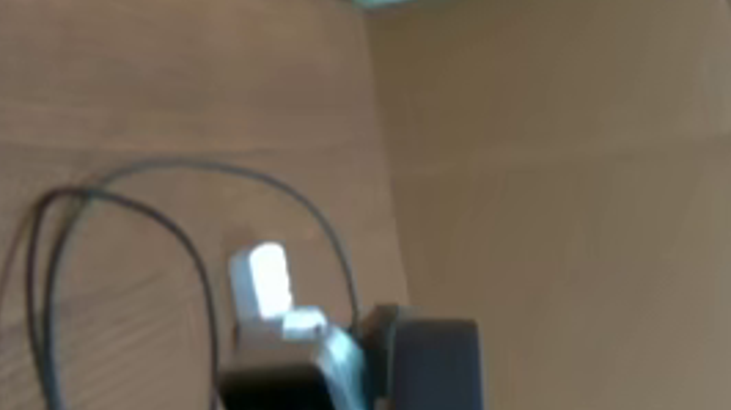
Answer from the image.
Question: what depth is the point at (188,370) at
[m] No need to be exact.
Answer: The point at (188,370) sits about 0.69 meters away.

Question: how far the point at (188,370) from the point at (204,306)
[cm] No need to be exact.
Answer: Estimated: 5 centimeters.

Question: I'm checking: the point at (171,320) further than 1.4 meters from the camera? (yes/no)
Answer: No

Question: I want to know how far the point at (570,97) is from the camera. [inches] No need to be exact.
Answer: Roughly 41 inches from the viewpoint.

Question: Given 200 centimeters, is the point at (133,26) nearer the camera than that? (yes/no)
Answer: Yes

